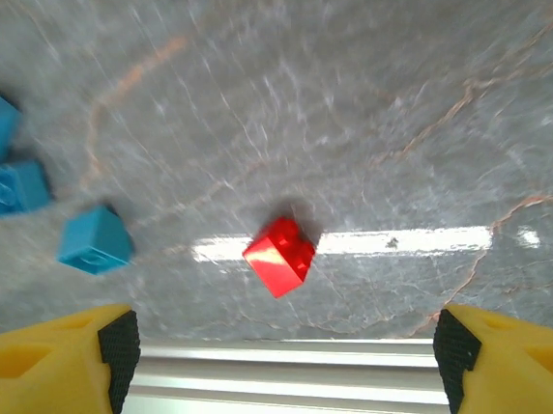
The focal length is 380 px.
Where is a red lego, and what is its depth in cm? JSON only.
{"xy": [278, 255], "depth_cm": 19.4}
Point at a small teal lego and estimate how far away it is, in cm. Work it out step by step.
Position in the image: (97, 245)
Edge pixels: (77, 216), (105, 272)
Size in the image = sqrt((105 - 77)**2 + (272 - 216)**2) = 63 px
Physical size ~ 4.1 cm
Distance from the camera = focal length * physical size / size in the image = 380 * 4.1 / 63 = 24.7 cm
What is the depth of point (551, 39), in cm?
17.1
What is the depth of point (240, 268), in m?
0.239
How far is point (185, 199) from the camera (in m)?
0.236
